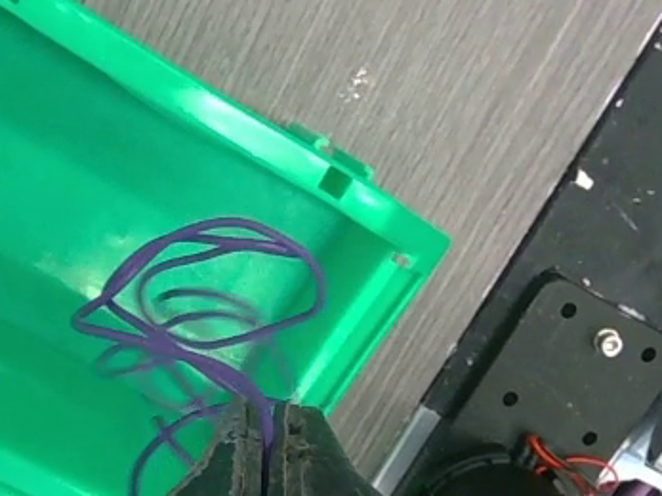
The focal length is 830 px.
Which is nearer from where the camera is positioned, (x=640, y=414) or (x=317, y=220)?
(x=317, y=220)

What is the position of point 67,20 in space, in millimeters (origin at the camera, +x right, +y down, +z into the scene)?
(-60, -52, 190)

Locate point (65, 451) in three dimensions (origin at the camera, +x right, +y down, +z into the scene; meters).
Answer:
(-0.077, 0.059, 0.231)

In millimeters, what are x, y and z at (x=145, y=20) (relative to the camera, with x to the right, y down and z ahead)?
(-59, -72, 267)

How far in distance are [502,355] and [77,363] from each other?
15.8 cm

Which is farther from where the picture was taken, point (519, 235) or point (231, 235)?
point (519, 235)

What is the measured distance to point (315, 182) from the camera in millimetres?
210

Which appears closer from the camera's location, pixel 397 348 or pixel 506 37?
pixel 506 37

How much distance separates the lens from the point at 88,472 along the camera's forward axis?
22.9 centimetres

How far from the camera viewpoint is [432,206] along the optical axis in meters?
0.30

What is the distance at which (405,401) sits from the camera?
320mm

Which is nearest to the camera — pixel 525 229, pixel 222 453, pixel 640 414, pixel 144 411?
pixel 222 453

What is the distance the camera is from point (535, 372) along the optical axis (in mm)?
320

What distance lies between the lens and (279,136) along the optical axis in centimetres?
20.5

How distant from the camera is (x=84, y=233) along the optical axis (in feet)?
0.92

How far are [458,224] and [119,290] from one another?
4.86 inches

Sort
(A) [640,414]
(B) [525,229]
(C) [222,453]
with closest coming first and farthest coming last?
(C) [222,453] → (B) [525,229] → (A) [640,414]

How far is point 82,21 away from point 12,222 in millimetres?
106

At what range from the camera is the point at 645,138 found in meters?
0.31

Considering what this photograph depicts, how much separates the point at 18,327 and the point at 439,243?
0.482 ft

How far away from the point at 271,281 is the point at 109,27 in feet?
0.40

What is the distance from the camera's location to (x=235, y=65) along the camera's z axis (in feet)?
0.91
